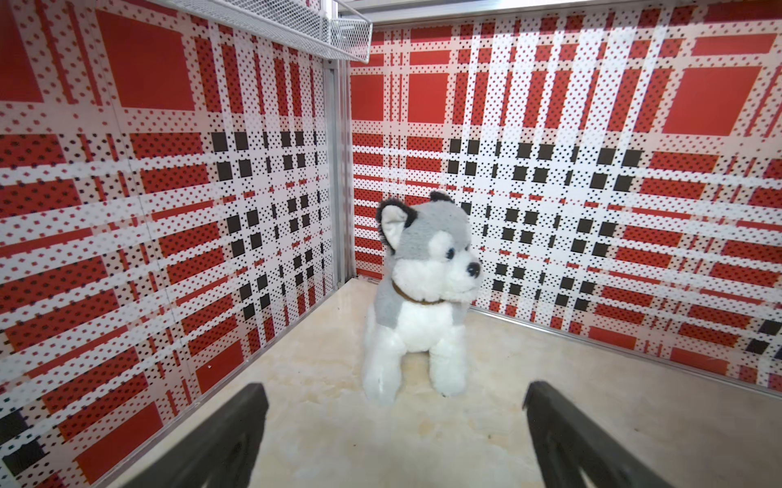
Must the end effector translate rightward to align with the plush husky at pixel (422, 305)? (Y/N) Y
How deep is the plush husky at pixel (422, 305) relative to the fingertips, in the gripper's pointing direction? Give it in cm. 19.1 centimetres
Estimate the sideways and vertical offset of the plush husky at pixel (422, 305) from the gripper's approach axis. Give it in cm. right: 3.2 centimetres, down: 11.8 centimetres
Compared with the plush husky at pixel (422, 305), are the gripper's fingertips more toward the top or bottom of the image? bottom
